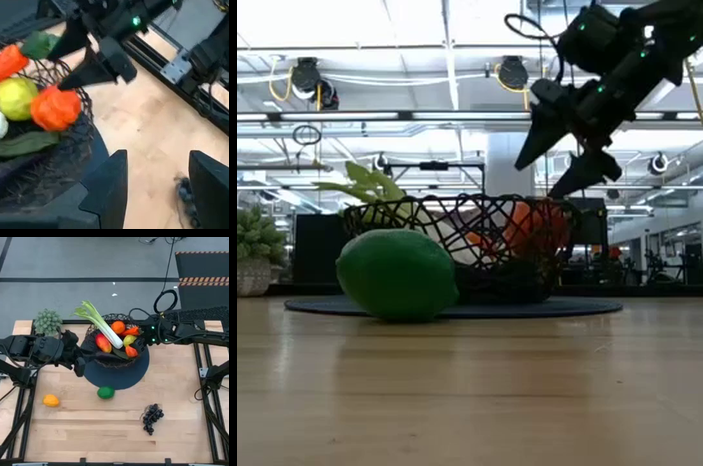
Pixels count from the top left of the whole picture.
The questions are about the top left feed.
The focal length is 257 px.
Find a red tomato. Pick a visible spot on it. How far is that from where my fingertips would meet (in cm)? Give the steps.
Where the fingertips would meet: at (157, 164), depth: about 11.0 cm
Red tomato: at (56, 107), depth: about 38.4 cm
Ahead = object depth - fingertip depth = 38.4 - 11.0 = 27.4 cm
Right of the fingertips: about -12.6 cm
Down from the fingertips: about -3.8 cm
Total distance = sqrt(ahead^2 + right^2 + down^2) = sqrt(27.4^2 + (-12.6)^2 + (-3.8)^2) = 30.4 cm
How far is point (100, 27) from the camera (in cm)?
33.2
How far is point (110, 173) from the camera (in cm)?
8.3
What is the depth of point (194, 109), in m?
0.70
